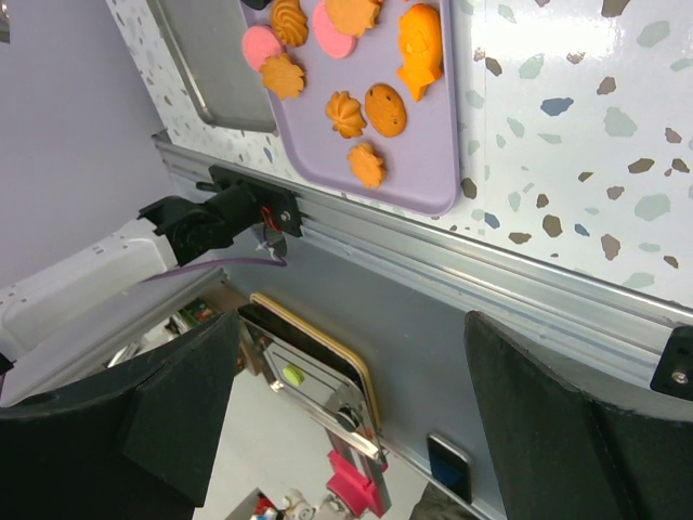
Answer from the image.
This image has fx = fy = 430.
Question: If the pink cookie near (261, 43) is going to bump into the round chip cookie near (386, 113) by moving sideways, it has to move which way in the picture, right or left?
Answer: right

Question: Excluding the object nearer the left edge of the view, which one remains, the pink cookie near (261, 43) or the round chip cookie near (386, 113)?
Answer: the round chip cookie

